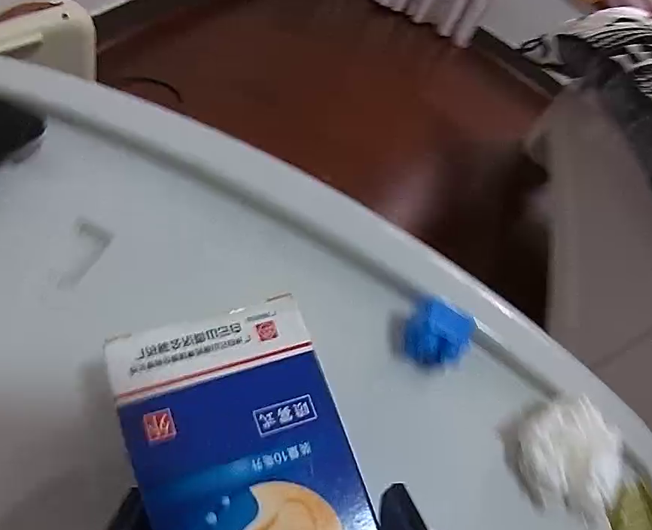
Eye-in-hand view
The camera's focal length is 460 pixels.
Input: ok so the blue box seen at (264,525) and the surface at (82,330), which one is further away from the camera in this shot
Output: the surface at (82,330)
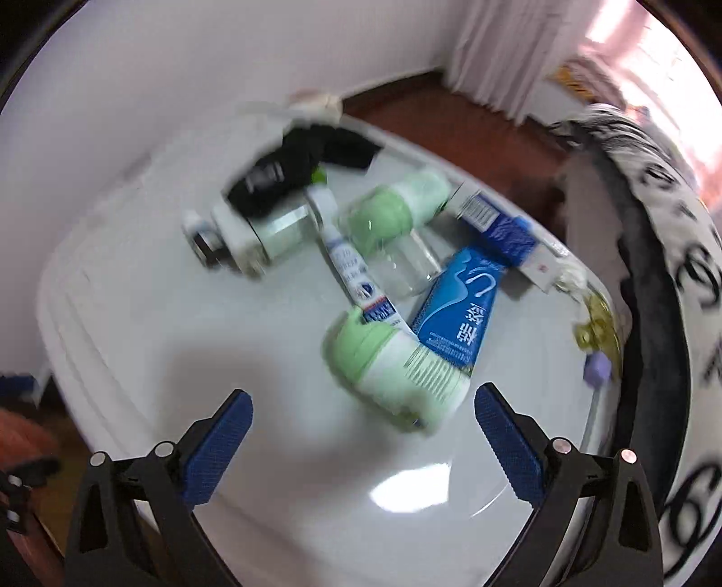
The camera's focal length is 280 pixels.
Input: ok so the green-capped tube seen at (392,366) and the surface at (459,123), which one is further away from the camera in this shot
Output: the surface at (459,123)
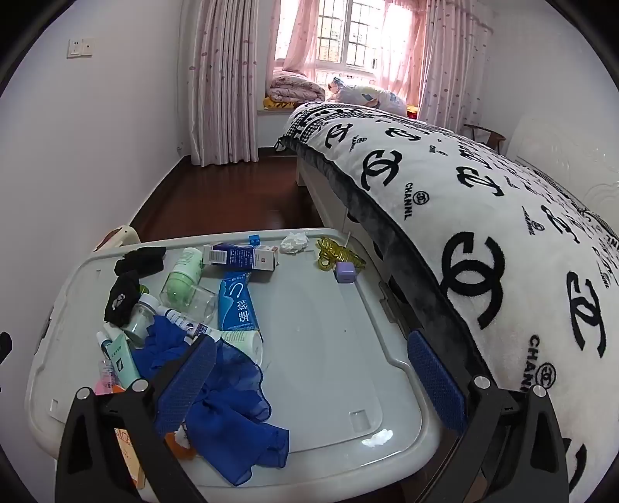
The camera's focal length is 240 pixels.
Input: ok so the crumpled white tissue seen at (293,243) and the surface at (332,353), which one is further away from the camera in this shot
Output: the crumpled white tissue seen at (293,243)
